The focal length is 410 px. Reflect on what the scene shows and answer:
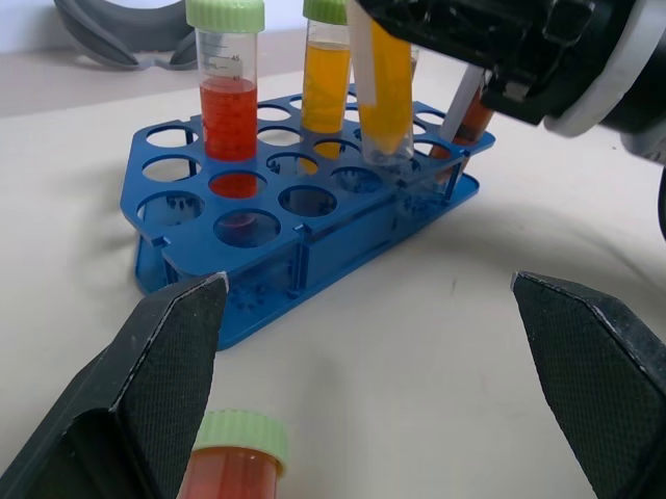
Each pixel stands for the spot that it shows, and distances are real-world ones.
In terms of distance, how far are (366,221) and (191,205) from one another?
8.8cm

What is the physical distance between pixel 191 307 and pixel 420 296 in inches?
6.16

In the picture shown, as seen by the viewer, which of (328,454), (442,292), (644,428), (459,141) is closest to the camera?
(644,428)

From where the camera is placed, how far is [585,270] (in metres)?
0.251

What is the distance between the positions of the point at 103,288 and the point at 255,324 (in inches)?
3.03

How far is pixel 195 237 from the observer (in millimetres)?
168

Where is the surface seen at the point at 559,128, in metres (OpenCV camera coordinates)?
(0.093, -0.051, 0.167)

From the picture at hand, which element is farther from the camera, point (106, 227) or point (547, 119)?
point (106, 227)

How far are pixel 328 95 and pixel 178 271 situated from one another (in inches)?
5.83

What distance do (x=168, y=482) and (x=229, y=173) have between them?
17.1 centimetres

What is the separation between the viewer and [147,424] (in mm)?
62

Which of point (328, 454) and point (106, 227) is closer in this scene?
point (328, 454)

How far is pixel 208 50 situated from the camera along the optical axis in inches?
7.29

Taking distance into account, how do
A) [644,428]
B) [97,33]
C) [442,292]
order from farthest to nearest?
[97,33] → [442,292] → [644,428]

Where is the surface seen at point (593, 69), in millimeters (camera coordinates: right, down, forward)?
(95, -67, 148)

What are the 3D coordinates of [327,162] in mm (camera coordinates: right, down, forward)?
(-3, -50, 231)

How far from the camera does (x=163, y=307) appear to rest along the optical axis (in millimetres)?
73

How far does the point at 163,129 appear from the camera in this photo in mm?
245

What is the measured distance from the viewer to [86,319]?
0.180 m

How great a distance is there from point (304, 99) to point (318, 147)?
1.24 inches

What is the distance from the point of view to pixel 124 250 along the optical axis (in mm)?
219

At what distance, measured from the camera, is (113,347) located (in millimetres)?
65
